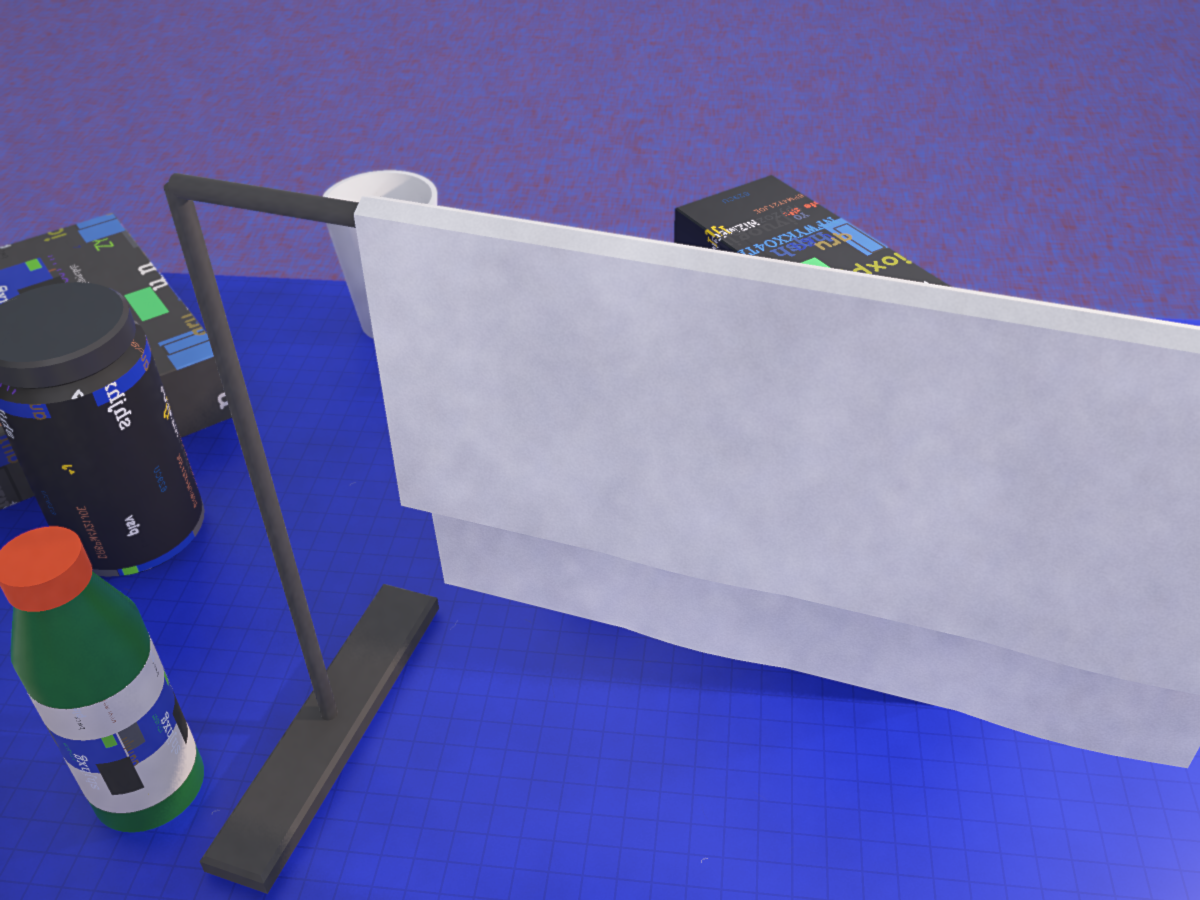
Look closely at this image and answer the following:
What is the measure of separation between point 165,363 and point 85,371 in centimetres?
14.3

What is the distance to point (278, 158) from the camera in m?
2.543

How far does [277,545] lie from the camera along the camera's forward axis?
448 millimetres

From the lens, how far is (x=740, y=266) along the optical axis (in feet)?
0.983

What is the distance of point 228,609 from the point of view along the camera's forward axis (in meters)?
0.588

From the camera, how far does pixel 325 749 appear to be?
50.8cm

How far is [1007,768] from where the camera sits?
0.506 meters

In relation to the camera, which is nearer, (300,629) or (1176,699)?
(1176,699)

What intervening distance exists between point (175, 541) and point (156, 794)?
0.159 metres

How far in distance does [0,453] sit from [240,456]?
125mm

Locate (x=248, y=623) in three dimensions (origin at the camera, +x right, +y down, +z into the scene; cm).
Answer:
(-17.5, 8.6, 58.0)

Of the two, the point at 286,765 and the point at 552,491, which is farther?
the point at 286,765

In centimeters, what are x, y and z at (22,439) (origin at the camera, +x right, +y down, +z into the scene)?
(-26.9, -0.5, 54.3)

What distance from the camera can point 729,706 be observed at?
0.535m

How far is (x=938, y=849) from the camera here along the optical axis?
478 millimetres

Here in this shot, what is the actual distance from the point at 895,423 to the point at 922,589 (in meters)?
0.060

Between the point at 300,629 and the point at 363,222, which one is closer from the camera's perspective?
the point at 363,222

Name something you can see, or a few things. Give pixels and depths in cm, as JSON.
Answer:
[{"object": "jar", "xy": [95, 426], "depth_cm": 54.1}]
